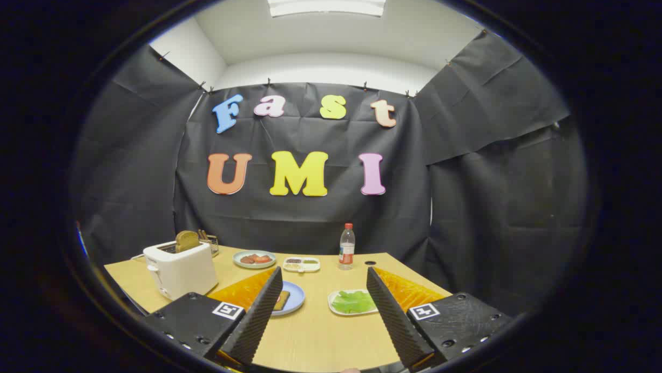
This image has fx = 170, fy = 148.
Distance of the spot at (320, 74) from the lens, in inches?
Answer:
Close to 45.7 in.
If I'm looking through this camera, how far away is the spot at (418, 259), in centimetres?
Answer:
Close to 101.4 cm.
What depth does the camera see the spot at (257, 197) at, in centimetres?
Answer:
About 102.8 cm from the camera.
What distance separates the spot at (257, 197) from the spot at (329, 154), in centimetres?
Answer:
Roughly 56.1 cm in a straight line.
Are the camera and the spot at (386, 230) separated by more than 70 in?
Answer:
no
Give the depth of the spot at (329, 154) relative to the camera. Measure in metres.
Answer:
1.118 m.
